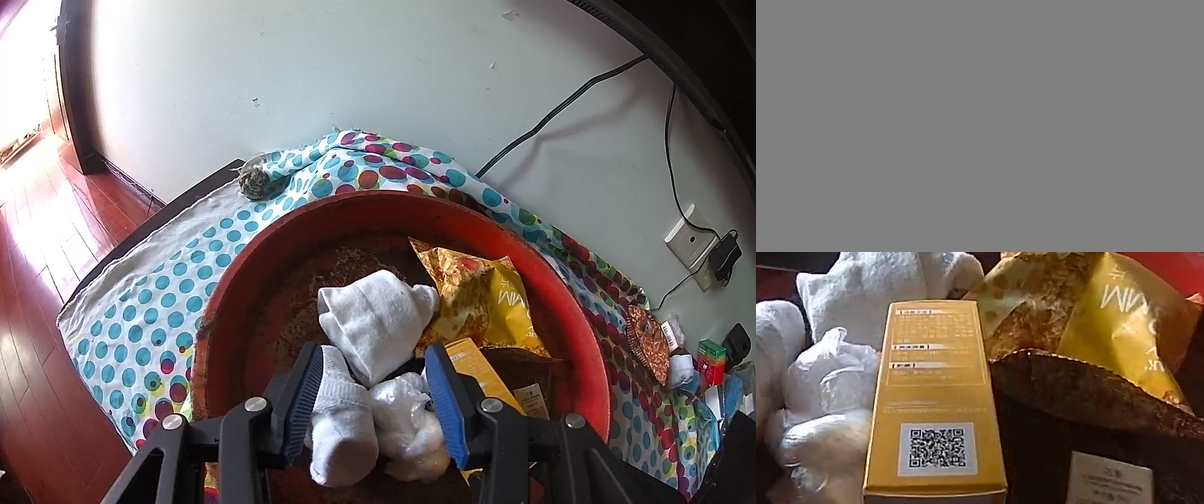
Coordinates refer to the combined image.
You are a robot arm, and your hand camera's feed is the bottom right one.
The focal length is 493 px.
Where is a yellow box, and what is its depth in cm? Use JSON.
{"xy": [933, 421], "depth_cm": 11.3}
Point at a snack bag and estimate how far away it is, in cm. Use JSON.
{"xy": [1106, 322], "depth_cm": 17.9}
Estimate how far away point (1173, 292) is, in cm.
18.8
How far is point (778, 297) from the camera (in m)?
0.242
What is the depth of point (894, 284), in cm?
18.6
